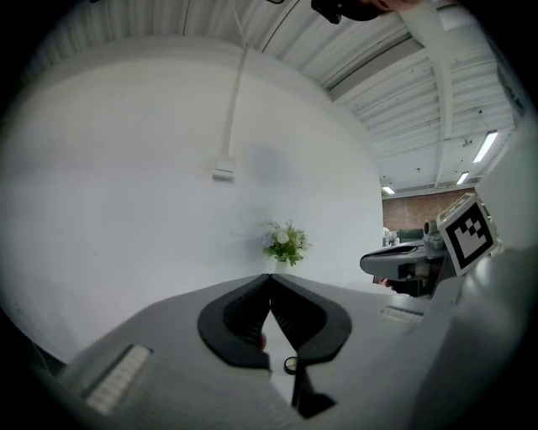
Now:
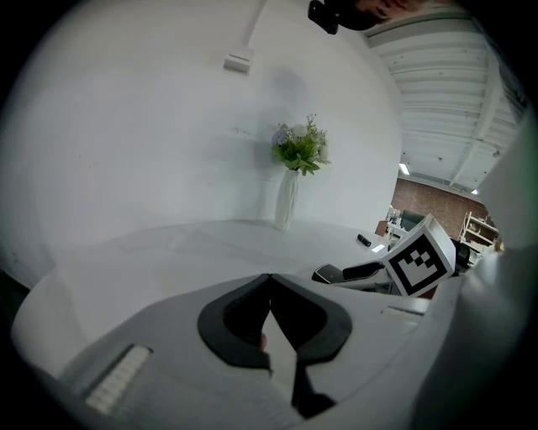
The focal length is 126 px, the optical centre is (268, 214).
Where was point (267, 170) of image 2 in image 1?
[261, 259]
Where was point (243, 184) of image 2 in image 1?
[243, 275]
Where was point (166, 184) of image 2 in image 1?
[179, 285]
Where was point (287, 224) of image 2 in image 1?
hidden
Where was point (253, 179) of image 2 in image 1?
[251, 269]
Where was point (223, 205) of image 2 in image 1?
hidden
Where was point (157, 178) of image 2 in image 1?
[172, 281]
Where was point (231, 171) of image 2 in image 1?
[232, 268]
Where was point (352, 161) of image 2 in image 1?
[334, 222]
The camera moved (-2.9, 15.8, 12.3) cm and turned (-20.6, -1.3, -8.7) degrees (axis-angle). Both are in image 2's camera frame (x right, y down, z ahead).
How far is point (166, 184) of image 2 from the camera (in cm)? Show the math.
Match in image 1: (179, 285)
Lens distortion: too large to triangulate
Depth ≈ 32.4 cm
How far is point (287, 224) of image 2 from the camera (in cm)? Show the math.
Match in image 1: hidden, so can't triangulate
Depth ≈ 44.4 cm
